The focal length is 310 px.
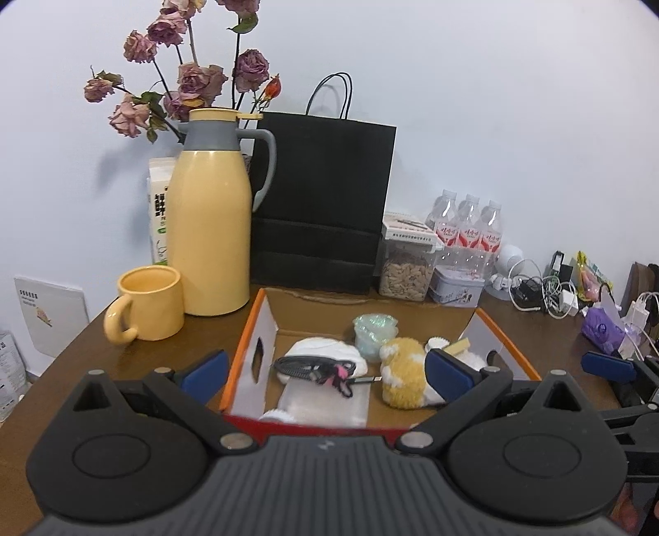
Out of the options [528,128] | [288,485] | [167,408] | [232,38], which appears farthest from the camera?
[528,128]

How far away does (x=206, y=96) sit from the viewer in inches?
15.57

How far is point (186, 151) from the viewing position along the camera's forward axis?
0.39 meters

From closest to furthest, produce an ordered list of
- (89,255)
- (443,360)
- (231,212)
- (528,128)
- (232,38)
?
1. (443,360)
2. (231,212)
3. (232,38)
4. (528,128)
5. (89,255)

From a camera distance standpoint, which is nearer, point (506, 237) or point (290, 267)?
point (290, 267)

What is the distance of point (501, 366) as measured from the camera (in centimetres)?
34.7

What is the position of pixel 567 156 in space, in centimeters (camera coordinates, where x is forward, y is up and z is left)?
(60.7, 32.8, -66.0)

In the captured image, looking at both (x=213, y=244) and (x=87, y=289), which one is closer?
(x=213, y=244)

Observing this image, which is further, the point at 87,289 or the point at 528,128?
the point at 87,289

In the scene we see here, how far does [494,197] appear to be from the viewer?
0.66m

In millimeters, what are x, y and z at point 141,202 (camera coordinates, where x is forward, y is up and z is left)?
(639, 179, 456)

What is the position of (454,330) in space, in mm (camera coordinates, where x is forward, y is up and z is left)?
(453, -87, -201)

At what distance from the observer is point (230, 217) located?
0.42m

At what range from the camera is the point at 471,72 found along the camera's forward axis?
54.2 centimetres

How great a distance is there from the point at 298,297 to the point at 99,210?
0.64 metres

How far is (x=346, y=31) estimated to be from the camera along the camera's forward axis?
0.51 meters

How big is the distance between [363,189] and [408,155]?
17.8cm

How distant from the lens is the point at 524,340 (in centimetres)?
50.1

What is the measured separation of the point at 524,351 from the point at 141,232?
0.89 meters

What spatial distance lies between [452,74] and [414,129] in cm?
17.5

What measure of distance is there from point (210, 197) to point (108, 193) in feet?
1.55

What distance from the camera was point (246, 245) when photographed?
47.6 cm

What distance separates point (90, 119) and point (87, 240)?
1.109ft
